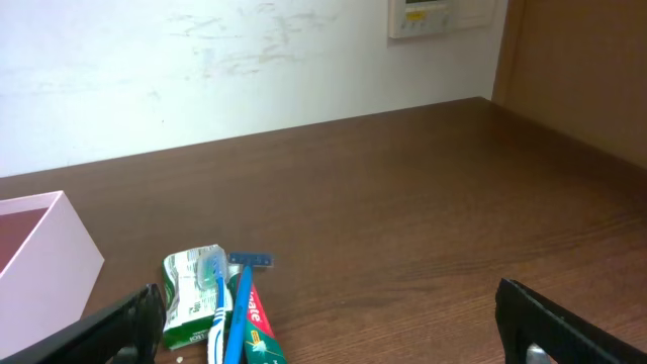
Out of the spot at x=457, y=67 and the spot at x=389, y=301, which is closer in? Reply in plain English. The spot at x=389, y=301 is closer to the camera.
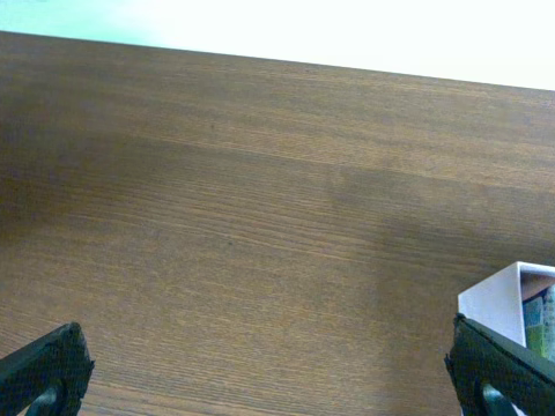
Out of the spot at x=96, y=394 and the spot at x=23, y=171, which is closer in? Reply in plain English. The spot at x=96, y=394 is closer to the camera.
